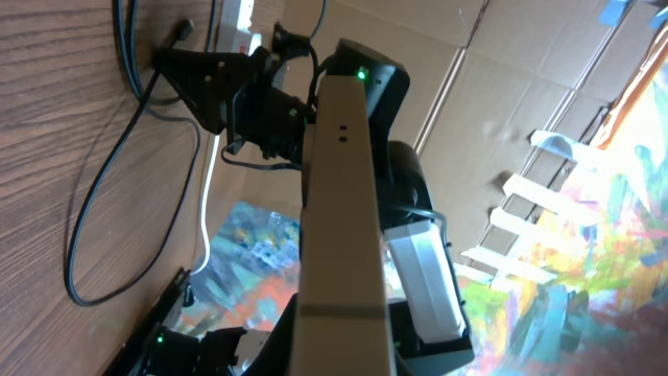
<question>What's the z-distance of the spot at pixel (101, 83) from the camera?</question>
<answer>Close to 10.2 inches.</answer>
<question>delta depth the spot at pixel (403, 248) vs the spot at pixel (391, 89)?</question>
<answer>About 2.6 inches further away.</answer>
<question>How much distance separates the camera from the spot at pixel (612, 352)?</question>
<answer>The camera is 50.0 inches from the spot at pixel (612, 352).</answer>
